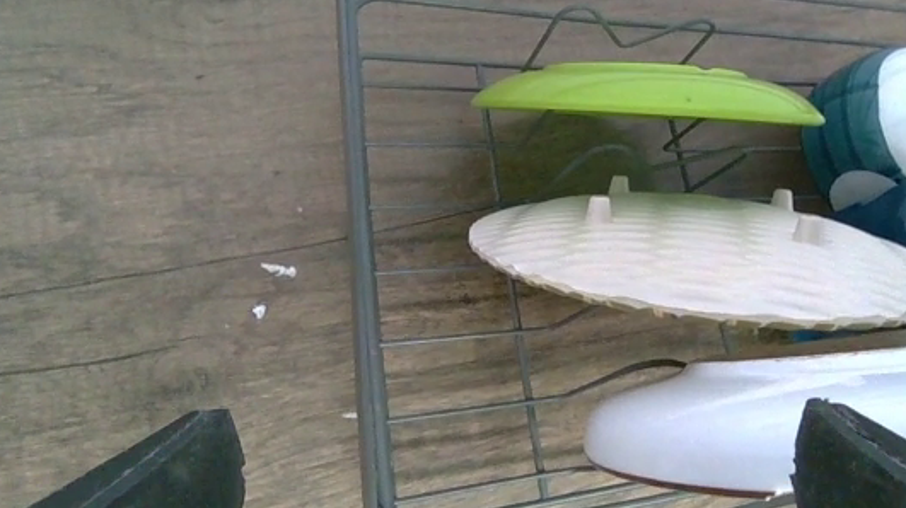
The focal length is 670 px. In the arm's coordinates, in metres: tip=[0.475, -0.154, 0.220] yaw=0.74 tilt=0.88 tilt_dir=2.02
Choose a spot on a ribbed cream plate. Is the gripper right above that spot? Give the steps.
Ribbed cream plate: pixel (683, 256)
Where the gripper would land: (354, 471)
Offset right in the image ≈ 0.078 m
Offset up in the image ≈ 0.059 m
Image right, in the arm's axes = (cos(yaw), sin(yaw)) = (cos(0.74), sin(0.74)) = (0.738, 0.674)
Image up, in the arm's axes = (-sin(yaw), cos(yaw)) = (-0.674, 0.738)
Move = offset right * image right + offset up * image up = 0.078 * (0.738, 0.674) + 0.059 * (-0.674, 0.738) = (0.018, 0.096) m
New position = tip + move = (0.475, -0.154) + (0.018, 0.096) = (0.493, -0.058) m
Length of the move = sqrt(0.018^2 + 0.096^2) = 0.098 m
Lined up (within 0.02 m)? 0.098 >= 0.02, so no
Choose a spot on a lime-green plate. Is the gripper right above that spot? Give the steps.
Lime-green plate: pixel (592, 87)
Where the gripper would land: (354, 471)
Offset right in the image ≈ 0.060 m
Offset up in the image ≈ 0.125 m
Image right, in the arm's axes = (cos(yaw), sin(yaw)) = (cos(0.74), sin(0.74)) = (0.738, 0.674)
Image up, in the arm's axes = (-sin(yaw), cos(yaw)) = (-0.674, 0.738)
Move = offset right * image right + offset up * image up = 0.060 * (0.738, 0.674) + 0.125 * (-0.674, 0.738) = (-0.040, 0.133) m
New position = tip + move = (0.475, -0.154) + (-0.040, 0.133) = (0.435, -0.021) m
Length of the move = sqrt((-0.040)^2 + 0.133^2) = 0.139 m
Lined up (within 0.02 m)? 0.139 >= 0.02, so no
